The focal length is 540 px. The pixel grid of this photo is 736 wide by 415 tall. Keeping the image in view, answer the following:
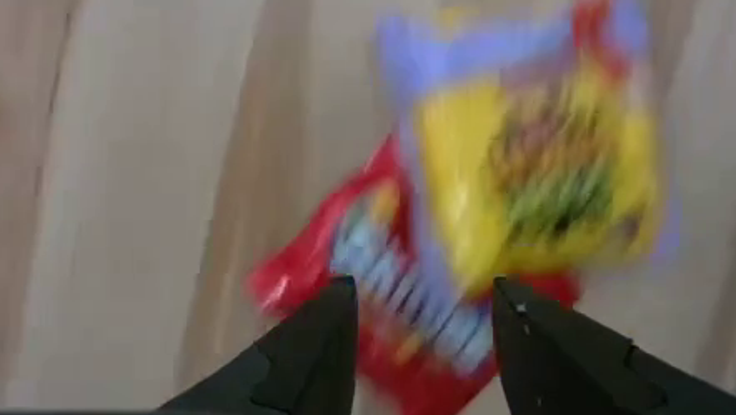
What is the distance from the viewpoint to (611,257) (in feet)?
0.52

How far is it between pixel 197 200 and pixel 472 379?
9.8 centimetres

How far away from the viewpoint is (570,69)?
0.14 metres

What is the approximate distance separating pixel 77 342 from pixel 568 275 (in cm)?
14.3

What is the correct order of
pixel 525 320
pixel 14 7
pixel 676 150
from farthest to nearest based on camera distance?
pixel 676 150 → pixel 14 7 → pixel 525 320

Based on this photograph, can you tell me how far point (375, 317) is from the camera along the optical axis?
151 mm

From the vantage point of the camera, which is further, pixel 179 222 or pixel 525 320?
pixel 179 222

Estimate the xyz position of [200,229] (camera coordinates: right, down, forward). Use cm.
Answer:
(-4.7, 0.6, 15.2)

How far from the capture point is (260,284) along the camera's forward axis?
0.503 feet

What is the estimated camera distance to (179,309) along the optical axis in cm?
15.5

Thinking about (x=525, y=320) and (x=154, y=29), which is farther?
(x=154, y=29)

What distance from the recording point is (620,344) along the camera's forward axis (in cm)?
7.4

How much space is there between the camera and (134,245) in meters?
0.15

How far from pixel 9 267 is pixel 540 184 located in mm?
144

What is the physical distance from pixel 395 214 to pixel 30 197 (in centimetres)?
9.7

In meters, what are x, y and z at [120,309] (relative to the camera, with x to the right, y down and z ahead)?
(-0.070, 0.029, 0.153)

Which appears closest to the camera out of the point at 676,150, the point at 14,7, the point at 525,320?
the point at 525,320

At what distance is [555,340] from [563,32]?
95 mm

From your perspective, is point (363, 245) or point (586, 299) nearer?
point (363, 245)

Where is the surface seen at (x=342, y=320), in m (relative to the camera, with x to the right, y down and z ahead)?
(-0.004, 0.018, 0.084)

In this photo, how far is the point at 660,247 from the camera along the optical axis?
0.17 metres

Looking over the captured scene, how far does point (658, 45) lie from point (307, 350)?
144 mm

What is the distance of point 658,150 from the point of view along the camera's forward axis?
163 millimetres
